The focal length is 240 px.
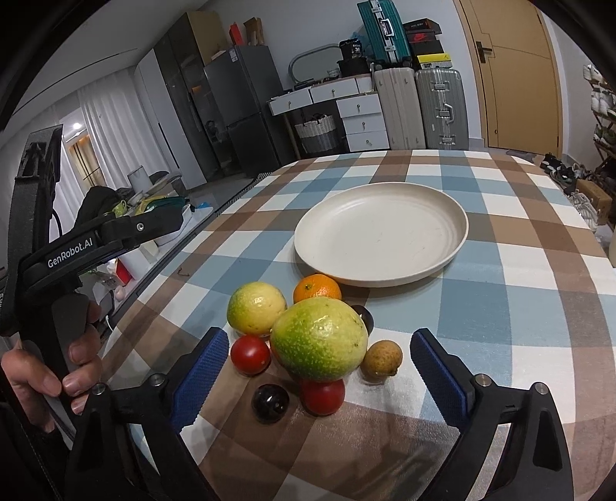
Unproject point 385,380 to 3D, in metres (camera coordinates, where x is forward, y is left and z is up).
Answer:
(0.147, -0.046, -0.079)

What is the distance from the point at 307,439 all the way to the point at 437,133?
189.5 cm

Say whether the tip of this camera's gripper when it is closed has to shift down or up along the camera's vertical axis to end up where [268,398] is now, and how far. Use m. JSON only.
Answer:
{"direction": "down", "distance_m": 0.050}

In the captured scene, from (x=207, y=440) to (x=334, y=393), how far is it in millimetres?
115

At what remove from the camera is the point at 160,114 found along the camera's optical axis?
7.281 feet

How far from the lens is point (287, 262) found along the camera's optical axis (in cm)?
28.2

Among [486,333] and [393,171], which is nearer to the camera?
[486,333]

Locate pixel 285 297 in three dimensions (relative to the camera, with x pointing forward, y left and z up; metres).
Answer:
(0.237, 0.034, -0.030)

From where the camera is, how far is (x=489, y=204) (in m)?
0.263

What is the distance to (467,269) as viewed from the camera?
197 mm

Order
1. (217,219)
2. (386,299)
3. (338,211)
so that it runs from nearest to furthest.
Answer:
(386,299) < (338,211) < (217,219)

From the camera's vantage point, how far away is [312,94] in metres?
1.556

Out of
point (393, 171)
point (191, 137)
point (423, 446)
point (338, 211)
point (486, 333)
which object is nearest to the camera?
point (423, 446)

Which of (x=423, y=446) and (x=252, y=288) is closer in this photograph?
(x=423, y=446)

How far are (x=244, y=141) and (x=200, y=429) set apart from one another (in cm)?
251.0

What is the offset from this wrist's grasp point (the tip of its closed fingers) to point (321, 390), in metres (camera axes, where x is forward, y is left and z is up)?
(0.003, 0.000, -0.039)

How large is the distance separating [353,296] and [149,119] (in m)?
3.966

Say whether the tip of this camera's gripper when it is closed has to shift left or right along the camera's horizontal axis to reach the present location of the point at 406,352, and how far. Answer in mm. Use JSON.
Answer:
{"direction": "right", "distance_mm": 63}

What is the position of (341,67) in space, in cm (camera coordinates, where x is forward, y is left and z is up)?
(136.7, -17.5, 157.9)

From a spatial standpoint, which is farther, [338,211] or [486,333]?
[338,211]

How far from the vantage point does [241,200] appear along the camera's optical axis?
51.4 cm

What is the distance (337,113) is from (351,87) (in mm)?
403

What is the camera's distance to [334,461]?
0.112 meters

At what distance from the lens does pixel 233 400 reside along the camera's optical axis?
0.528 feet

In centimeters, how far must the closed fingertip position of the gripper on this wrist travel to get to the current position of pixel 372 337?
6.6

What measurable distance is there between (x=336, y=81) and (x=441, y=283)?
1.916 m

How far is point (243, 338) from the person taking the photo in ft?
0.576
